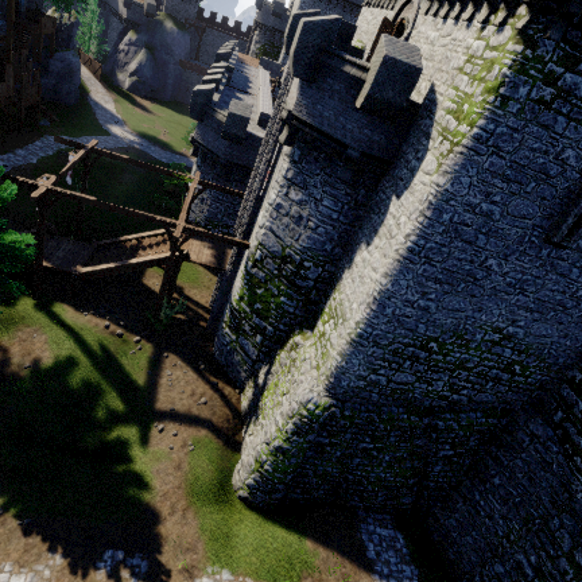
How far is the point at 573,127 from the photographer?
1129 cm

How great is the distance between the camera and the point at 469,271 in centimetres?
1381

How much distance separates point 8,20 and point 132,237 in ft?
57.1

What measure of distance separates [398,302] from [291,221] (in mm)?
6149

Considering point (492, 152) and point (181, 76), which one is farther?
point (181, 76)

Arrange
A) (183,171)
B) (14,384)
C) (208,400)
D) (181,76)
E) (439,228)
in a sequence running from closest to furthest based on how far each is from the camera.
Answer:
1. (439,228)
2. (14,384)
3. (208,400)
4. (183,171)
5. (181,76)

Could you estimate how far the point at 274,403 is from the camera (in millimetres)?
19005

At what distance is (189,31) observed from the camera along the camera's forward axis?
62.7 meters

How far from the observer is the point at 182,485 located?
700 inches

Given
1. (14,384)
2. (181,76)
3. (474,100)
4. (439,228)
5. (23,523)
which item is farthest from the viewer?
(181,76)

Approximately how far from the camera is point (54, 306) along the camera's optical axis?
72.1 feet

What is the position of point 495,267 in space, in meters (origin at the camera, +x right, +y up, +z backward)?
(6.32, 0.80, -13.77)

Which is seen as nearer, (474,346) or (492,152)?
(492,152)

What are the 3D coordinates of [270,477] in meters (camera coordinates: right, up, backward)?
(-0.88, -7.23, -17.44)

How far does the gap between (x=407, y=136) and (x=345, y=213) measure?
146 inches

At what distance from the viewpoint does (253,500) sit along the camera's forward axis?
1805 cm

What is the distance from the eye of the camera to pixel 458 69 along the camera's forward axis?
1261 cm

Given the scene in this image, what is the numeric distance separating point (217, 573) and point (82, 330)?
1240 cm

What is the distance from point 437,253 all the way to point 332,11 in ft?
167

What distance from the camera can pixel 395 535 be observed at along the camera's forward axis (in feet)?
62.1

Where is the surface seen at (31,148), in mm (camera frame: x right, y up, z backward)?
(-19534, 10743, -30727)

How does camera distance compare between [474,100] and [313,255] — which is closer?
[474,100]

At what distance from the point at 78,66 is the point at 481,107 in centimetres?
4830
